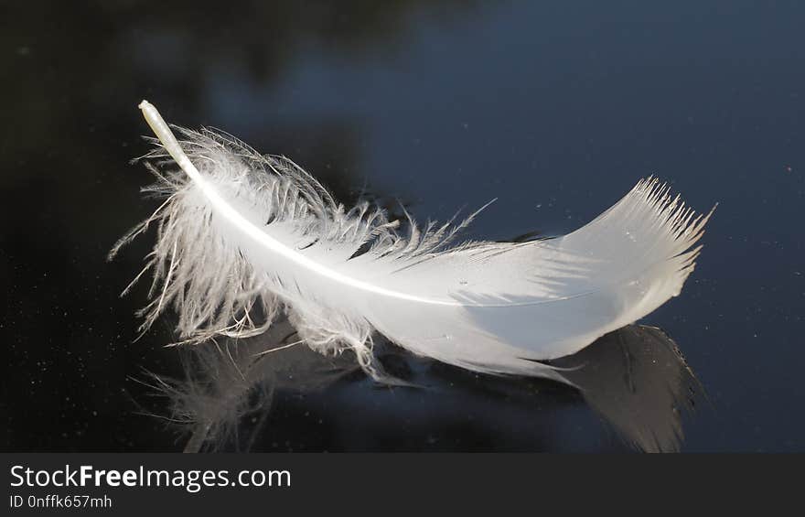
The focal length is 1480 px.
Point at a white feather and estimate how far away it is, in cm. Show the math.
Pixel: (396, 270)
Edges: (126, 238), (675, 293)
Span in the image = √((675 − 126)² + (293 − 238)²) = 552 px
True span ≈ 7.8 cm
Distance = focal length × true span ÷ span in the image = 1480 × 7.8 ÷ 552 = 20.9 cm
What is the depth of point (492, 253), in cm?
21.0
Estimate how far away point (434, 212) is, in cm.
23.2
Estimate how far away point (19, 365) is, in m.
0.210
